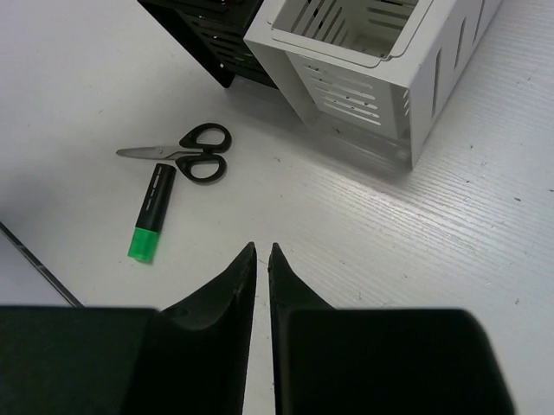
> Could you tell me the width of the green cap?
1.0 inches.
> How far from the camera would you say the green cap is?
13.8 inches.
